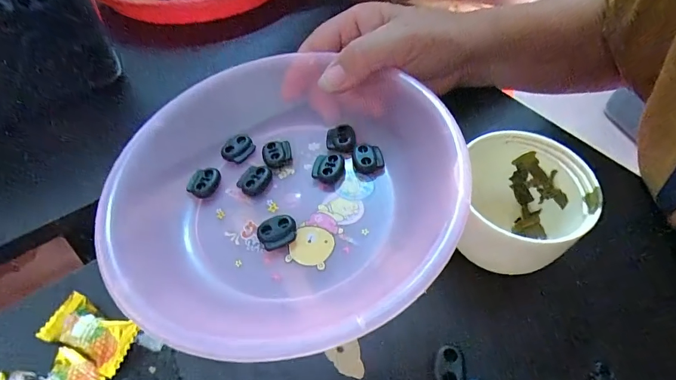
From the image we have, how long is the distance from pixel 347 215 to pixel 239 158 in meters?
0.087

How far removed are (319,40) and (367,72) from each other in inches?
2.09

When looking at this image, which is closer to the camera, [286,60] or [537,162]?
[537,162]

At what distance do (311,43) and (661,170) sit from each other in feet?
0.758

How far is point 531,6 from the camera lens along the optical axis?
0.298 m

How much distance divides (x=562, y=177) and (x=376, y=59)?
0.125 meters

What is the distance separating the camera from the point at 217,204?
0.768 feet

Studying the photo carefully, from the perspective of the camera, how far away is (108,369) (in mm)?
174

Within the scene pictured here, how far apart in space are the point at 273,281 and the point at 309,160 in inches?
3.24

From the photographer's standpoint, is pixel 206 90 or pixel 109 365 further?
pixel 206 90

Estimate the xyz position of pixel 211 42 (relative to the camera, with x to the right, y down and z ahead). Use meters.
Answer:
(-0.128, -0.149, 0.382)

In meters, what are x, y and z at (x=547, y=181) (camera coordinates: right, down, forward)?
(0.117, -0.005, 0.211)

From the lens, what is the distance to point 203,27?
368mm

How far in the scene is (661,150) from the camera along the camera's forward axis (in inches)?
8.67

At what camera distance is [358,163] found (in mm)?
236

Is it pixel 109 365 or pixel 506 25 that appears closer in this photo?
pixel 109 365

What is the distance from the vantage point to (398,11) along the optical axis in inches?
9.60

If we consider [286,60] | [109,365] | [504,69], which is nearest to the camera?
[109,365]

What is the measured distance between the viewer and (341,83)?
23.4 centimetres

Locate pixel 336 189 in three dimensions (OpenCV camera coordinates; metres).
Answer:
(-0.001, 0.000, 0.228)

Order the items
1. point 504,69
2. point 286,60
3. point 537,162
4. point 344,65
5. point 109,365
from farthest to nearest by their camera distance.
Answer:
1. point 504,69
2. point 286,60
3. point 344,65
4. point 537,162
5. point 109,365

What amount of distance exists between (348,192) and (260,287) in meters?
0.073

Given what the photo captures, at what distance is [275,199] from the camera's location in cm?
22.8
